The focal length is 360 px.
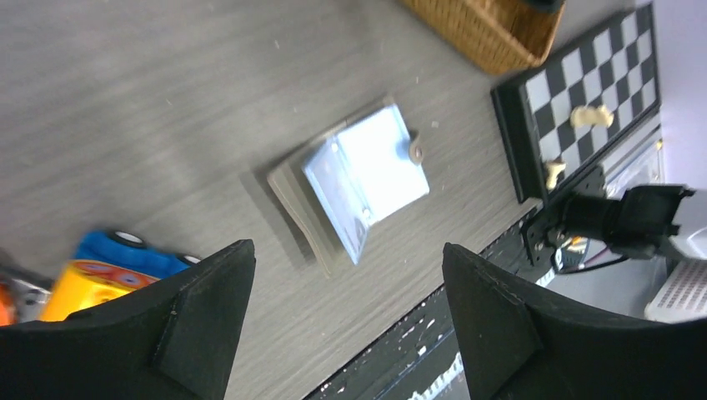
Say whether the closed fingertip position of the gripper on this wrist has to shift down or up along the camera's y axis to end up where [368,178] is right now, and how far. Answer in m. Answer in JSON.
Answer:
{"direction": "up", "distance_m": 0.040}

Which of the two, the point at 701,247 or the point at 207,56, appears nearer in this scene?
the point at 207,56

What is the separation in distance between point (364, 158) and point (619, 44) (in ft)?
1.37

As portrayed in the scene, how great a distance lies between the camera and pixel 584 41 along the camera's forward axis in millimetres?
447

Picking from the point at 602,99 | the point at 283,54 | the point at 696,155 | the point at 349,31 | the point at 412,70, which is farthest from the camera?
the point at 696,155

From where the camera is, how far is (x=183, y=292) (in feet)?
0.29

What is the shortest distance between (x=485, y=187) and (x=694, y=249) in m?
0.22

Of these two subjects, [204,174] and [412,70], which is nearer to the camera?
[204,174]

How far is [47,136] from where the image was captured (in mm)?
229

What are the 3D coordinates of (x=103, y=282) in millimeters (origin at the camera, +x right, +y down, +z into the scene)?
(-137, 45, 196)

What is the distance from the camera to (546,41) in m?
0.37

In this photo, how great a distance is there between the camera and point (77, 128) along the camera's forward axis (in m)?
0.24

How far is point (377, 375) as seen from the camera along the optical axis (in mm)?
398

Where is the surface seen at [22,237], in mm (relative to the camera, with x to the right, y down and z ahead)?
(-214, 24, 230)

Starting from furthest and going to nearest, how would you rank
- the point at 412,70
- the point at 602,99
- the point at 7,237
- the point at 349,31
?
the point at 602,99 > the point at 412,70 > the point at 349,31 > the point at 7,237

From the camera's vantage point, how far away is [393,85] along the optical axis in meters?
0.36

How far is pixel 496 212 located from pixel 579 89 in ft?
0.61

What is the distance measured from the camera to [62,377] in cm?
5.5

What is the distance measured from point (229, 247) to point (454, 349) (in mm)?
407

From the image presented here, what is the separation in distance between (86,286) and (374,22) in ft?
1.00

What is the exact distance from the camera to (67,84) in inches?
9.07

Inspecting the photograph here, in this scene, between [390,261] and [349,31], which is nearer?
[349,31]

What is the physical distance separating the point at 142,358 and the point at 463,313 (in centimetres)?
9.2

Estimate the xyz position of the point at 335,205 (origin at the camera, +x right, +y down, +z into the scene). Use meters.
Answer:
(-0.015, 0.004, 0.311)

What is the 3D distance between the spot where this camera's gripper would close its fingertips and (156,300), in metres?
0.08

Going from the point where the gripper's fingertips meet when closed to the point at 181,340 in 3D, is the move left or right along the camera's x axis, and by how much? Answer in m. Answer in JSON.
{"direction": "left", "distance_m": 0.037}

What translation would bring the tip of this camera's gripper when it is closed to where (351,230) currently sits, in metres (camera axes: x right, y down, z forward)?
(0.001, 0.008, 0.176)
